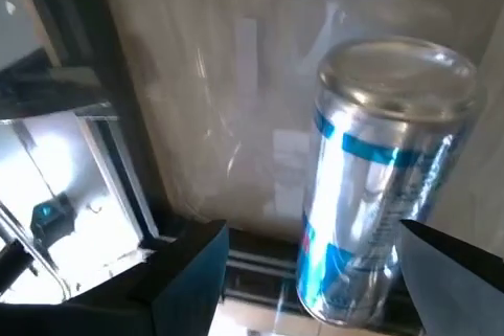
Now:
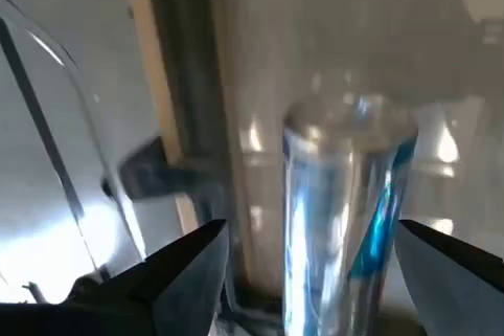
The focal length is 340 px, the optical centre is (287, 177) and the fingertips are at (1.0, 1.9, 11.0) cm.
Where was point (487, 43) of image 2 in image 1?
out of view
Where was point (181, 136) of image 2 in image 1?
[55, 43]
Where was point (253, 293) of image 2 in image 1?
[172, 217]
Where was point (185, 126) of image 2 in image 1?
[56, 29]
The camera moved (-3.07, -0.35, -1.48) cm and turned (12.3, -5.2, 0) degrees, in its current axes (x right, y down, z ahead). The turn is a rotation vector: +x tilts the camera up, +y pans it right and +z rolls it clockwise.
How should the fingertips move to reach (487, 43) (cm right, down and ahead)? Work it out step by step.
Match in image 1: out of view, so can't triangulate
Depth ≈ 13.2 cm
Right of the camera ≈ 7.9 cm
Down from the camera ≈ -5.3 cm
From the fingertips = (right, down, depth) − fingertips = (7.9, -5.3, 13.2) − (1.0, 1.9, 11.0) = (6.9, -7.2, 2.2) cm
Would the fingertips close on that exact spot? no
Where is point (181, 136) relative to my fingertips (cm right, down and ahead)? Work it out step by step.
Match in image 1: (55, 43)
Lens distortion: small
With the camera's turn undone = (55, 43) rotated by (-12.3, 5.2, 0) degrees = (109, 127)
Parallax in x = 109 − 181 = -72 px
Pixels from centre = 109 − 287 = -178 px
Depth = (focal length × move right − pixels from centre × move ahead) ÷ parallax = (340 × (-3.07) − (-178) × (-1.48)) ÷ (-72) = (-1043.8 − 263.44) ÷ (-72) = -1307.24 ÷ (-72) = 18.2 cm
Right of the camera = (x − centre x) × depth ÷ focal length = (181 − 287) × 18.2 ÷ 340 = -5.7 cm
Down from the camera = (y − centre y) × depth ÷ focal length = (136 − 177) × 18.2 ÷ 340 = -2.2 cm
From the fingertips = (right, down, depth) − fingertips = (-5.7, -2.2, 18.2) − (1.0, 1.9, 11.0) = (-6.7, -4.1, 7.2) cm
Would the fingertips close on that exact spot? no
